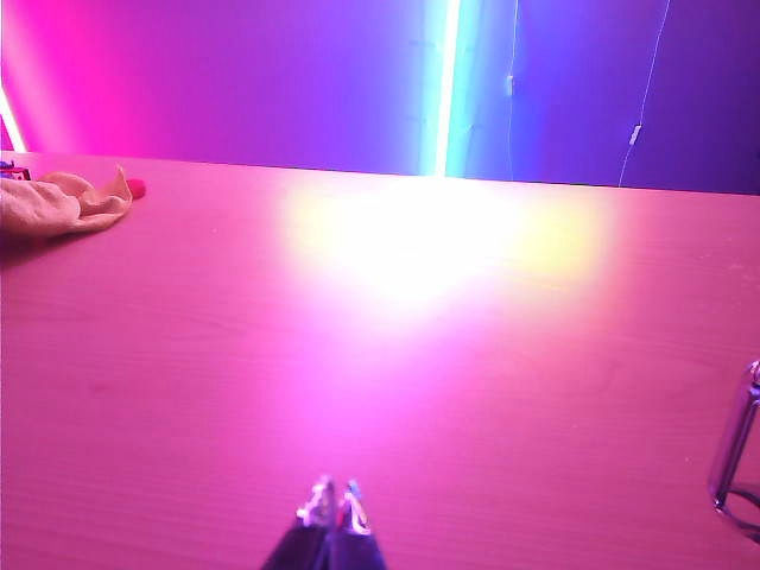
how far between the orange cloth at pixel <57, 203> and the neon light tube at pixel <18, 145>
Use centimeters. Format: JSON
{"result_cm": 189}

